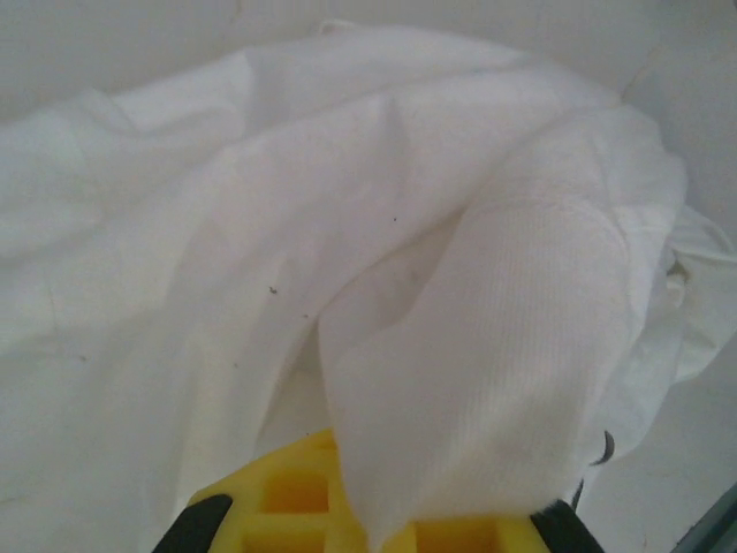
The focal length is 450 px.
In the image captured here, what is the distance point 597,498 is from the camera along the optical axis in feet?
0.82

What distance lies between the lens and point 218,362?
16.8 centimetres

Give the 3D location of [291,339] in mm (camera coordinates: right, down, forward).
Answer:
(-30, 25, 178)

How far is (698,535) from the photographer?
28.2cm

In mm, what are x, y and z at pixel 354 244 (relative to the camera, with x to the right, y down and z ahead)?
(-6, -13, 189)

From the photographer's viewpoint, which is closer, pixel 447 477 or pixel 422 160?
pixel 447 477

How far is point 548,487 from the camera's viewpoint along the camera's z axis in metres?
0.06

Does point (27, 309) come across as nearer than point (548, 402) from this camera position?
No

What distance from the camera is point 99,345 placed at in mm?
155

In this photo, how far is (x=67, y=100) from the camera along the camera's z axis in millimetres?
168

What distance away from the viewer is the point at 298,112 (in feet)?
0.65

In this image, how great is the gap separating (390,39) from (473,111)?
6.3 cm

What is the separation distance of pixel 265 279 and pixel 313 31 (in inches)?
5.22

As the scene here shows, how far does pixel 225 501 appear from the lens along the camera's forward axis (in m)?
0.06

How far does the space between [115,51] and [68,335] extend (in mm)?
114

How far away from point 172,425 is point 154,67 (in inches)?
5.63

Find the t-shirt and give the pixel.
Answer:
(484, 346)

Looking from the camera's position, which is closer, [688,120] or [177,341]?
[177,341]
